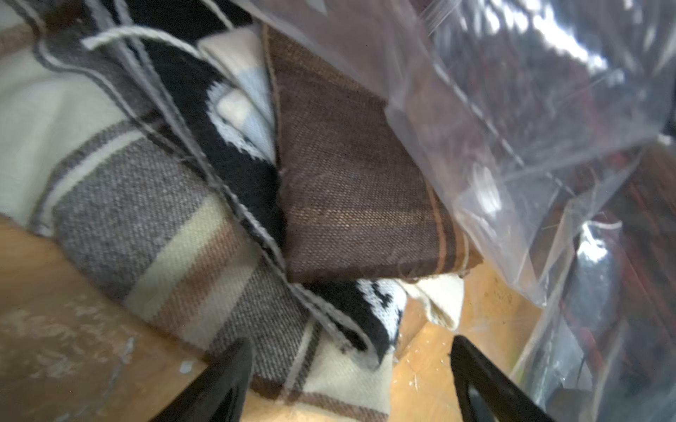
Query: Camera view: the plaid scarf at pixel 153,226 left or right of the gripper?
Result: Left, as far as I can tell.
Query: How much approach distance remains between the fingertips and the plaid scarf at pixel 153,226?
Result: Roughly 3.9cm.
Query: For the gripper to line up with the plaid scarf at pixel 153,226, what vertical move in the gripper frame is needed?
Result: About 3.0cm up.
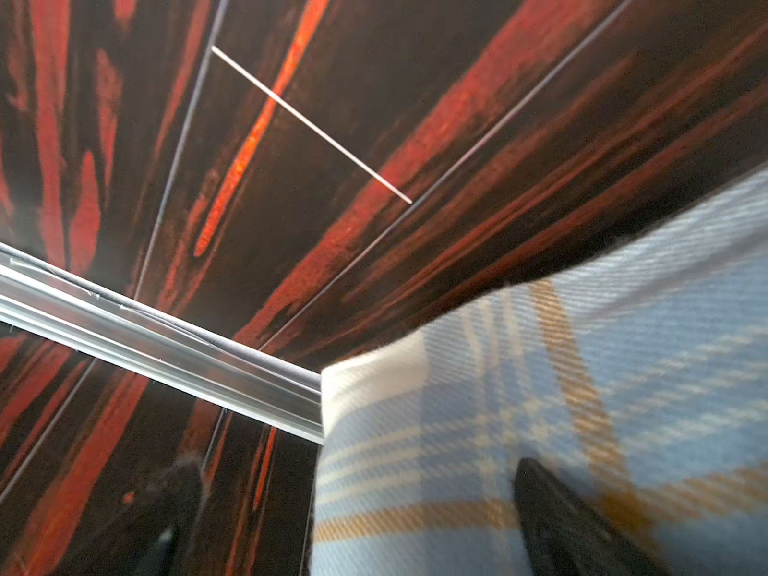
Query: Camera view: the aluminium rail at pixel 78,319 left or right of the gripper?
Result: Left, as far as I can tell.
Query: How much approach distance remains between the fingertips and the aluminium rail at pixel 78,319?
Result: Roughly 14.9cm.
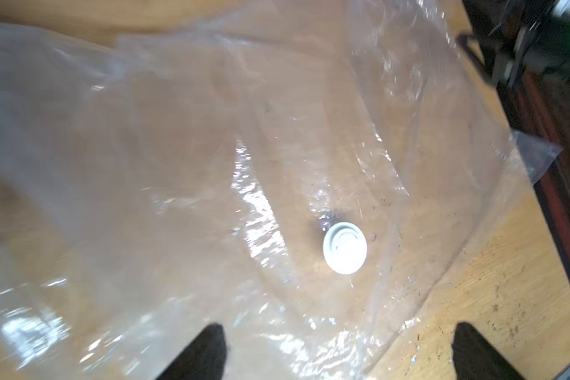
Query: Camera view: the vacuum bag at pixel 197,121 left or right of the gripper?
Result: Left, as far as I can tell.
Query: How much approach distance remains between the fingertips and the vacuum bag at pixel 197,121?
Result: Roughly 25.9cm.
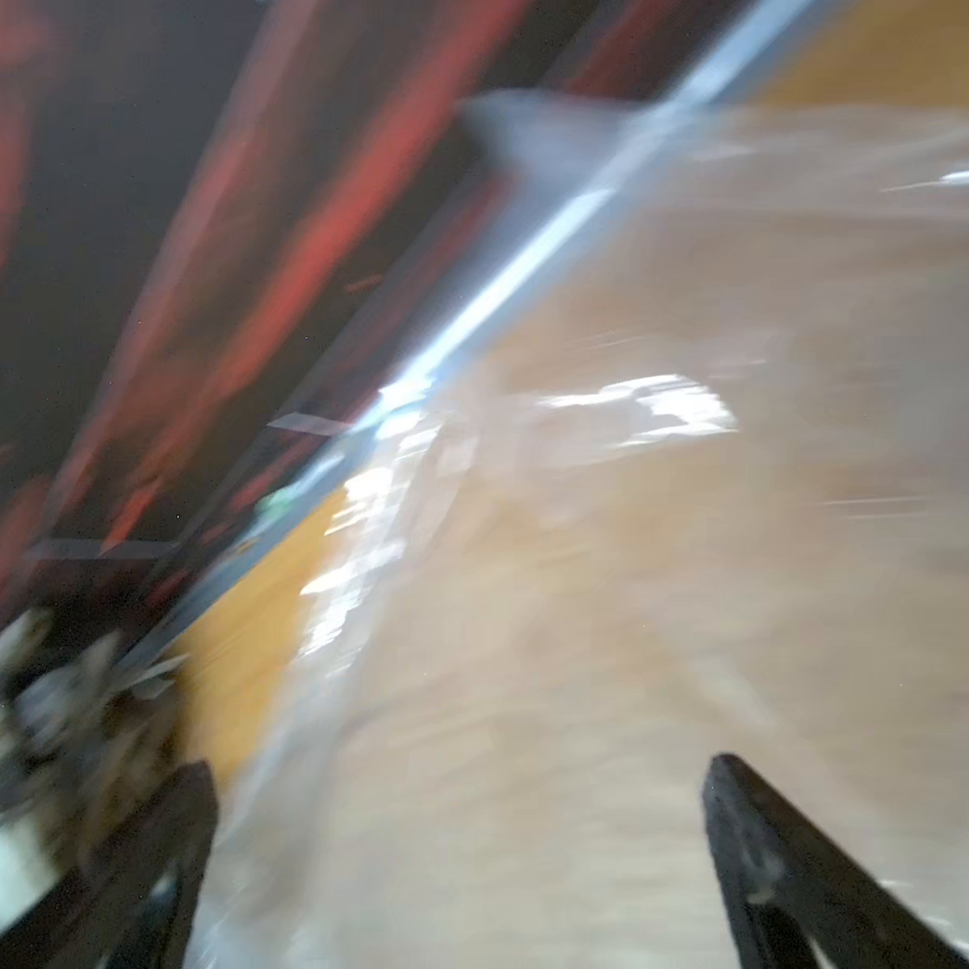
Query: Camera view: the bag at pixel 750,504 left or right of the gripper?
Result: Right, as far as I can tell.
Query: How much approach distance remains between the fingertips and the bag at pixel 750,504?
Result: Roughly 10.8cm.
